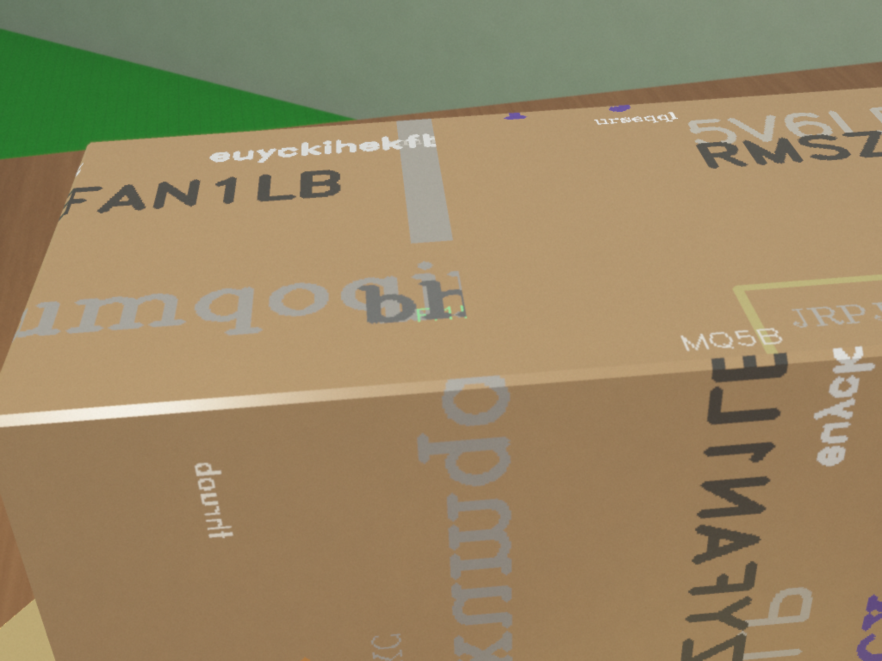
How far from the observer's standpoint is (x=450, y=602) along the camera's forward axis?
133 millimetres

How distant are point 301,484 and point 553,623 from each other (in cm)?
3.5

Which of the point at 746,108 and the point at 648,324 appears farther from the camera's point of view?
the point at 746,108

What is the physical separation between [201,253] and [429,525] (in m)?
0.042

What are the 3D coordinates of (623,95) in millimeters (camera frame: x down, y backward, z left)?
(-104, -531, -81)

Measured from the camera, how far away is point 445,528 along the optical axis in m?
0.126

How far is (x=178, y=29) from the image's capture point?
2.772 m

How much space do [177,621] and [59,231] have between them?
0.049 metres

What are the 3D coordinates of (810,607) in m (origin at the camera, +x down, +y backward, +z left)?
(0.032, -0.138, -0.043)

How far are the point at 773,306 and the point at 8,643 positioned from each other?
0.471 ft

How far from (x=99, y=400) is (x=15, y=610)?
198 mm

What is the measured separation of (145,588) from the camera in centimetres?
12.8

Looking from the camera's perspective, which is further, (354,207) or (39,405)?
(354,207)

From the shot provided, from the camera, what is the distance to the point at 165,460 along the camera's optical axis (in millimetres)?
118

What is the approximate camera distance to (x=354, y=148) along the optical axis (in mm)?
160

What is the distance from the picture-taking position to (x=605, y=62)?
2169 millimetres

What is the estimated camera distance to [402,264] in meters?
0.135

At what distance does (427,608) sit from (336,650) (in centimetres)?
1.2

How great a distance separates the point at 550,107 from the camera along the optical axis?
0.524 metres

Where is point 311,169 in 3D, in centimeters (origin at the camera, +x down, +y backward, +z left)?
(-2.1, -15.6, 1.7)
